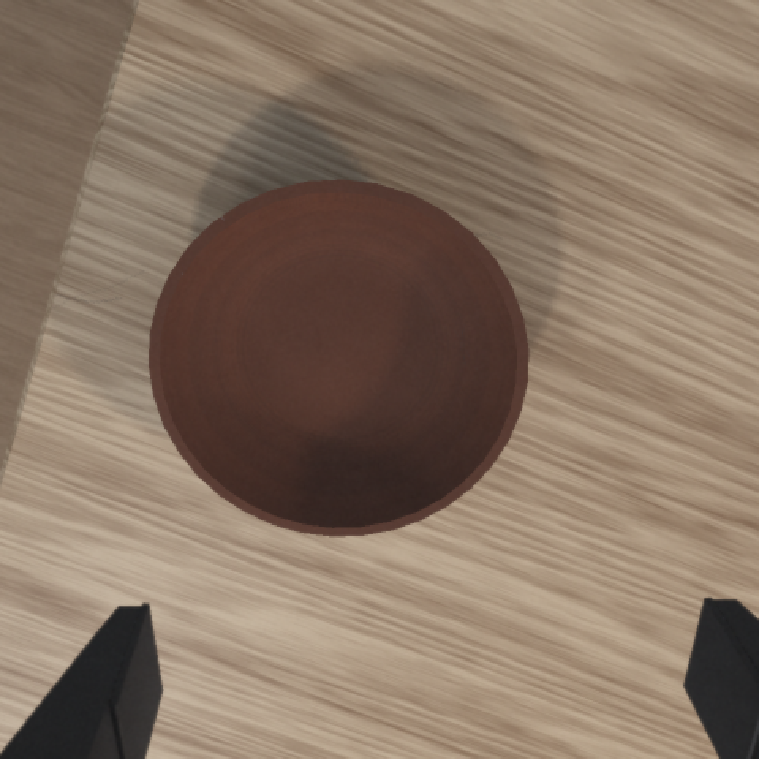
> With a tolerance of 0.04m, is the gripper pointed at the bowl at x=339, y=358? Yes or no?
Yes.
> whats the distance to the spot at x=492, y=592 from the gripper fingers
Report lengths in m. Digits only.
0.156
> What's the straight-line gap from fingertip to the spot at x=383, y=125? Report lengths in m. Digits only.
0.141
